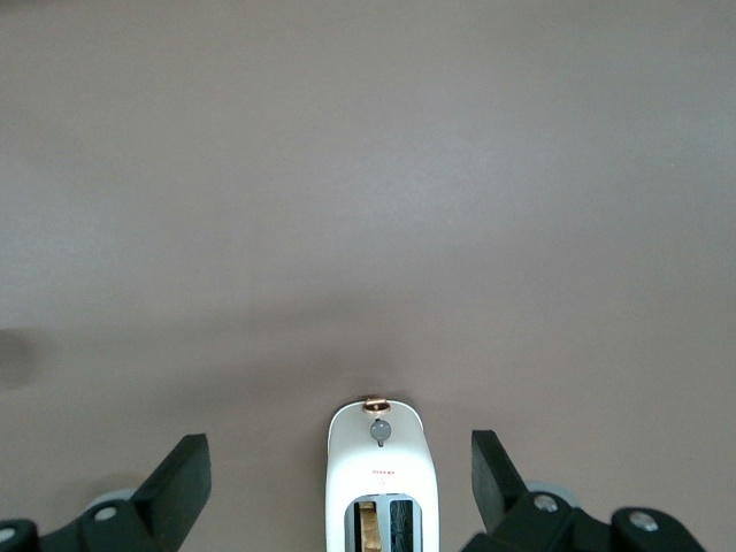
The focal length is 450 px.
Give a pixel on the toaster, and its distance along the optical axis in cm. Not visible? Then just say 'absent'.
[382, 470], 50.6 cm

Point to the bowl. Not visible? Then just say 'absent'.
absent

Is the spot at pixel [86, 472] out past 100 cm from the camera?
no

